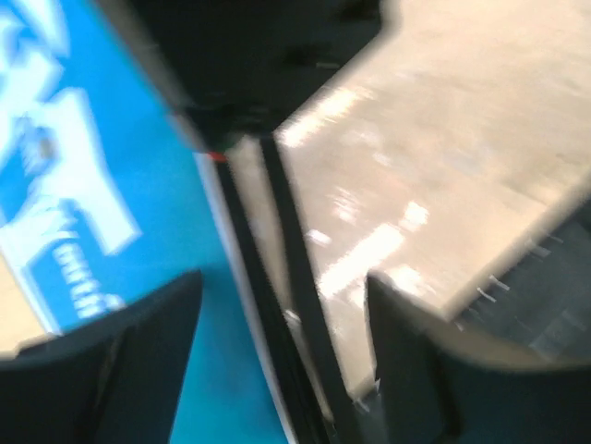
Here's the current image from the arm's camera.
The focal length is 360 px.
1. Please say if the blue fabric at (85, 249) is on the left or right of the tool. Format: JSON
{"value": "left"}
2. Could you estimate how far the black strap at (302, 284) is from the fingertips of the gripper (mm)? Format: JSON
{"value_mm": 111}
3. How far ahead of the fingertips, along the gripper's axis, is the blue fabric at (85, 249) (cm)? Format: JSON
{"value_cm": 2.9}
